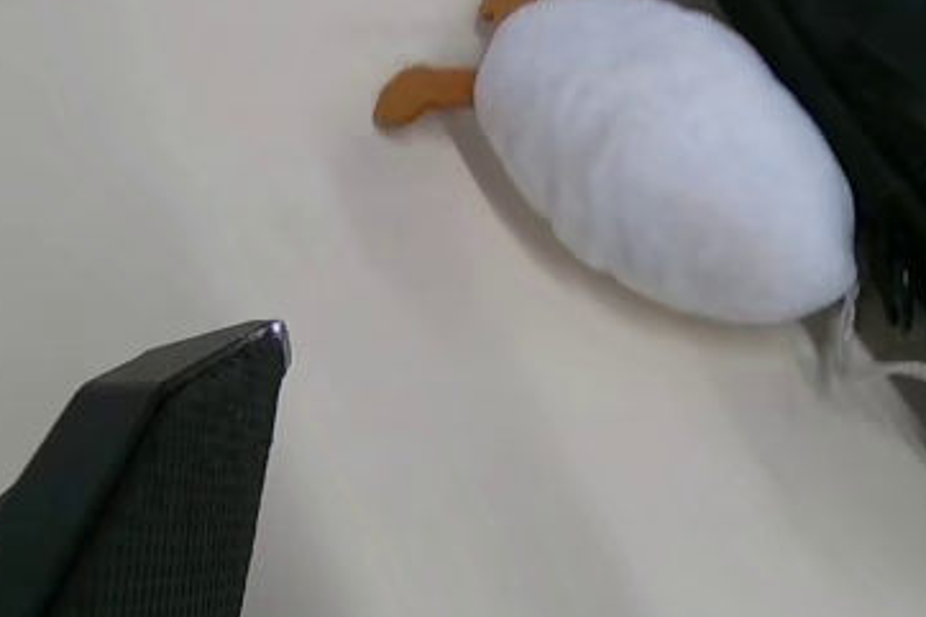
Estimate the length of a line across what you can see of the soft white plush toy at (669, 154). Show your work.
Actual size: about 9.6 cm
Edge pixels: (491, 35), (854, 278)
Size in the image = sqrt((854 - 491)^2 + (278 - 35)^2) = 437 px
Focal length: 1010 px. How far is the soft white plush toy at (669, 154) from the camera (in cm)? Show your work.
Depth = focal length * actual size / size in the image = 1010 * 9.6 / 437 = 22.2 cm
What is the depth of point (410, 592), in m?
0.184
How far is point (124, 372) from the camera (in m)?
0.081
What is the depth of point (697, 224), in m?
0.212
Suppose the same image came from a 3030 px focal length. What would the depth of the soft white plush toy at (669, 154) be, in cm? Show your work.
Depth = focal length * actual size / size in the image = 3030 * 9.6 / 437 = 66.6 cm
